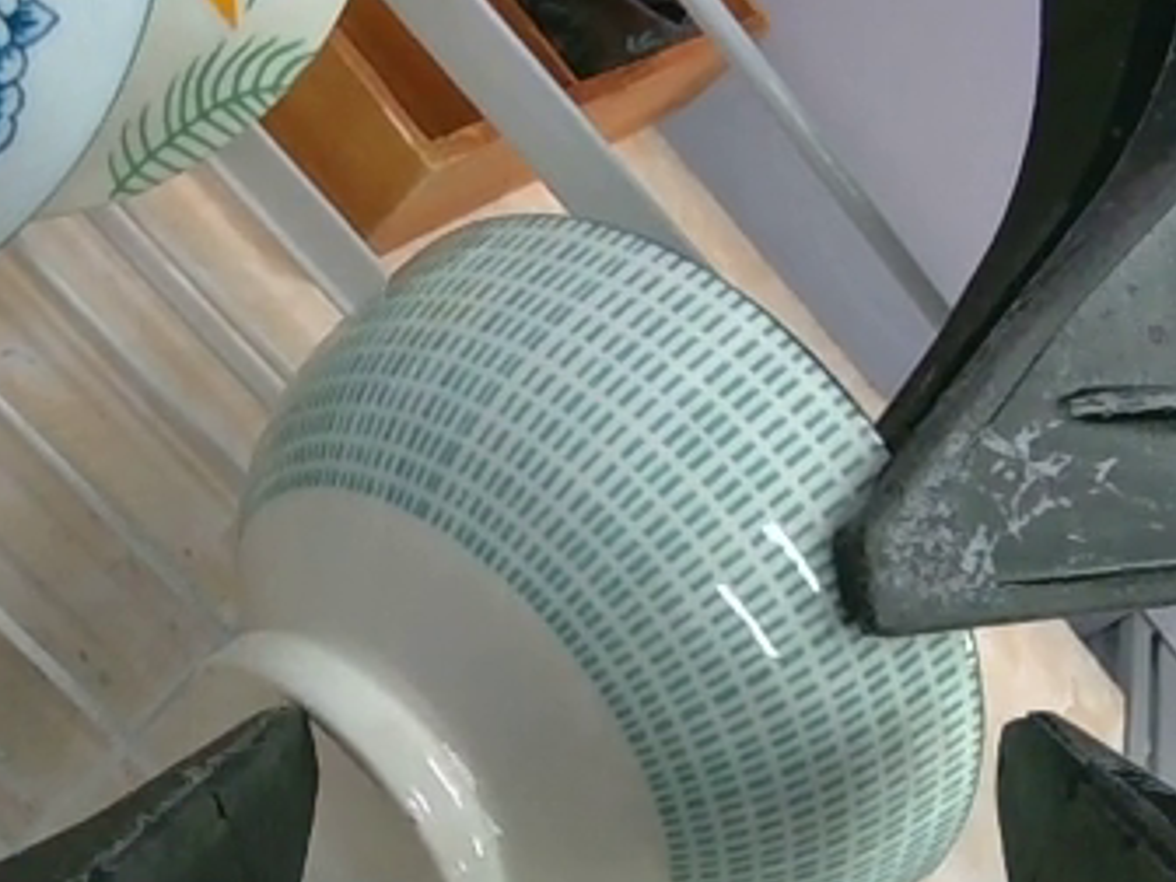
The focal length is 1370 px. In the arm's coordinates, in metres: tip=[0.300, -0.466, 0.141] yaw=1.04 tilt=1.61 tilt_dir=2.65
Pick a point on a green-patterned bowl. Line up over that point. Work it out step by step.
Green-patterned bowl: pixel (631, 642)
Spot straight below the gripper: (656, 748)
Error right in the image ≈ -0.010 m
Error up in the image ≈ 0.006 m
Image right, in the arm's axes = (cos(yaw), sin(yaw)) = (cos(1.04), sin(1.04)) = (0.506, 0.862)
Image up, in the arm's axes = (-sin(yaw), cos(yaw)) = (-0.862, 0.506)
Move = error right × image right + error up × image up = -0.010 × (0.506, 0.862) + 0.006 × (-0.862, 0.506) = (-0.010, -0.006) m
Target = tip + move = (0.300, -0.466) + (-0.010, -0.006) = (0.290, -0.472) m
Distance to move = √((-0.010)² + (-0.006)²) = 0.012 m
Lined up already (within 0.02 m)? 0.012 < 0.02, so yes
